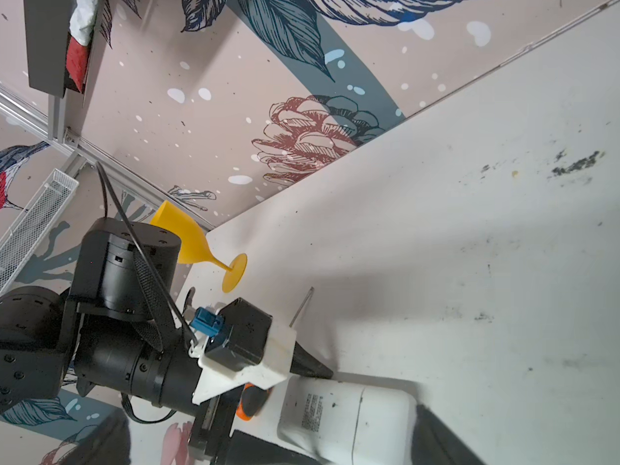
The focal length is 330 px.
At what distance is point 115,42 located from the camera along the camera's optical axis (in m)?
0.51

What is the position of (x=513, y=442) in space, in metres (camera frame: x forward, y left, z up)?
(0.193, -0.108, -0.106)

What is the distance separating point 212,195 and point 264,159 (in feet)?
0.74

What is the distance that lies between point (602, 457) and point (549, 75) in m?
0.26

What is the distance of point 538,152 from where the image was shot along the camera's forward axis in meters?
0.27

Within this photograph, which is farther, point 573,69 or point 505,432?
point 573,69

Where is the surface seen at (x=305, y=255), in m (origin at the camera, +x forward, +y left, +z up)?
(0.445, 0.009, -0.029)

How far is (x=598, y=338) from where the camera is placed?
0.19 metres

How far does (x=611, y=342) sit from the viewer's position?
0.612ft

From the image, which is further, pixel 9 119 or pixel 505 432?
pixel 9 119

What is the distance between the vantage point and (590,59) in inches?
11.06

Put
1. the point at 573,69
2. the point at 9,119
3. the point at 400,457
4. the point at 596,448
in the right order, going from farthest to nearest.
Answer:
the point at 9,119 → the point at 573,69 → the point at 400,457 → the point at 596,448

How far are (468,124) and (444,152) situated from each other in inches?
1.24

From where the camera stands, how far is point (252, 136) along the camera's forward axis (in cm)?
59.2

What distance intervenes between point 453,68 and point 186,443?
1.702 feet

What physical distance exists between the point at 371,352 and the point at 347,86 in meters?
0.33

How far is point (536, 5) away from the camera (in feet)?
1.11

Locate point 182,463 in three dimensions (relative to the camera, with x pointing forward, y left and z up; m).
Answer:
(0.381, 0.154, -0.259)

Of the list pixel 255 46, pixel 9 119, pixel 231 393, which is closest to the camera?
pixel 231 393

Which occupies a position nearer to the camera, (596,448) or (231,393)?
(596,448)

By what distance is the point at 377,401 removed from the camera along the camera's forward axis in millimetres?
243

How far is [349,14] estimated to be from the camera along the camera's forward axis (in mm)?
391

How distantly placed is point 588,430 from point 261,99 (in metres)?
0.50
